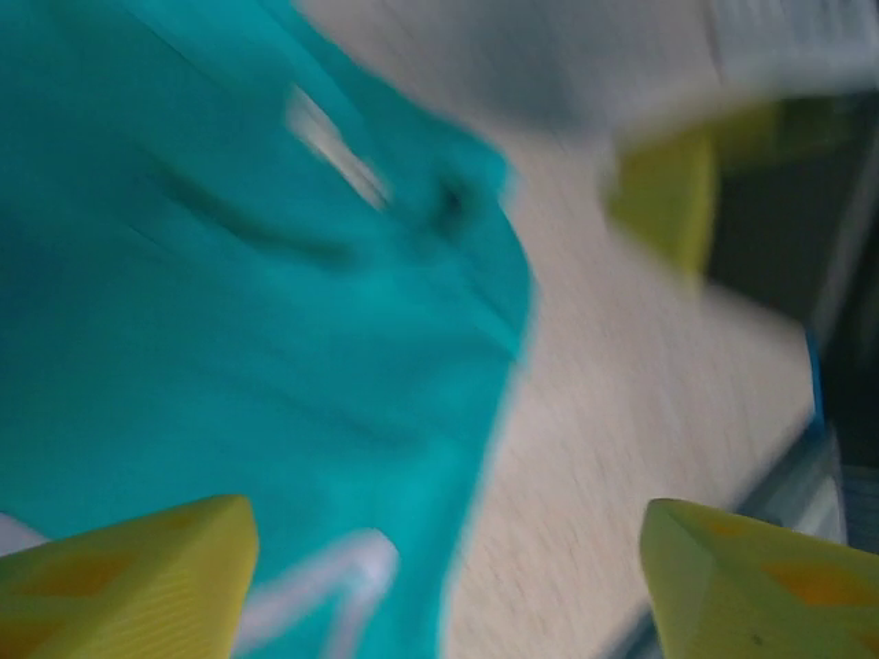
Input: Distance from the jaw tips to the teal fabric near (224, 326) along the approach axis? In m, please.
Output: 0.078 m forward.
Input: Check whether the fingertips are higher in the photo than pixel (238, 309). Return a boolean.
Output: False.
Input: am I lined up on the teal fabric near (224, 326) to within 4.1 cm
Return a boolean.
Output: false
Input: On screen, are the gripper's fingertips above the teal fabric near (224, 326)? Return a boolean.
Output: False.
